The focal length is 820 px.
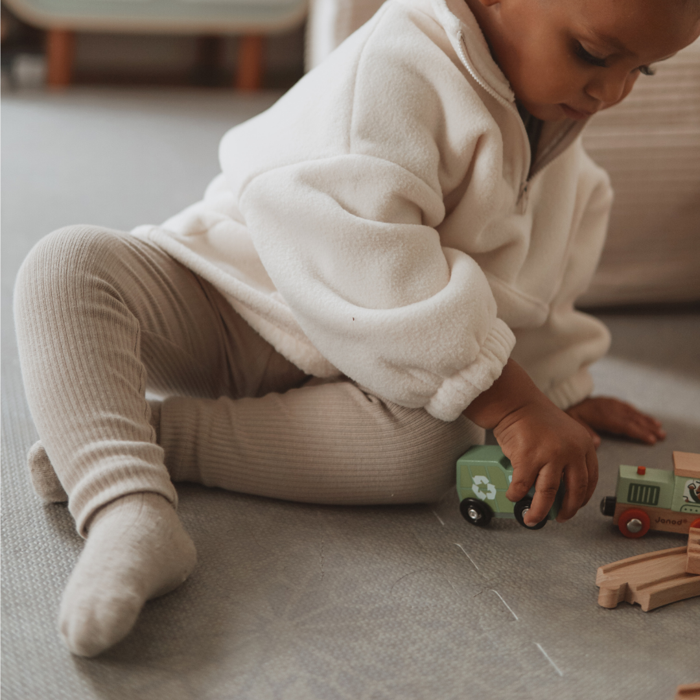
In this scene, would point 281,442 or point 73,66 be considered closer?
point 281,442

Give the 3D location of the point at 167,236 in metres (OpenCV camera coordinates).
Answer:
(-0.15, -0.09, 0.66)

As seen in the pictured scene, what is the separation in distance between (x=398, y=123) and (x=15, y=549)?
1.26ft

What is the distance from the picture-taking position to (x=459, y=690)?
0.43 meters

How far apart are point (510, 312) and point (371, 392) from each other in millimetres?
152

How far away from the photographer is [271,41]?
101 inches

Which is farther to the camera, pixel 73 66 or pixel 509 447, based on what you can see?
pixel 73 66

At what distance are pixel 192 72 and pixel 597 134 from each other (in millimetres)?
1935

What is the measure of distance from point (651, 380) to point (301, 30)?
2019 millimetres

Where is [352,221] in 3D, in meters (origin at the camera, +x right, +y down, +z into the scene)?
(0.00, -0.09, 0.56)

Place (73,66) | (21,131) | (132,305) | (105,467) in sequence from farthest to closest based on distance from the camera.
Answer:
1. (73,66)
2. (21,131)
3. (132,305)
4. (105,467)

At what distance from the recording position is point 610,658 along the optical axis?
0.46m

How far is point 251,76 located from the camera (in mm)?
2352

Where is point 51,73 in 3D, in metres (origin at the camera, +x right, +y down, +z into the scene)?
(-0.79, -0.73, 2.17)

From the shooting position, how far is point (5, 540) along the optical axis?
529 mm

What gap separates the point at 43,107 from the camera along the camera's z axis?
1885mm

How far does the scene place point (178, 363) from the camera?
2.14 feet

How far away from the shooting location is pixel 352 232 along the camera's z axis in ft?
1.85

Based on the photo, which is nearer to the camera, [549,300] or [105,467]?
[105,467]

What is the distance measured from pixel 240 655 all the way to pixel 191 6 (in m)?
2.03

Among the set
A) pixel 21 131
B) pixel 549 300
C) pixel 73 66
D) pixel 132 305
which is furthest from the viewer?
pixel 73 66

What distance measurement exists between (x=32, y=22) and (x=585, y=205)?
1774 millimetres

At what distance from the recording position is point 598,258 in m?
0.87
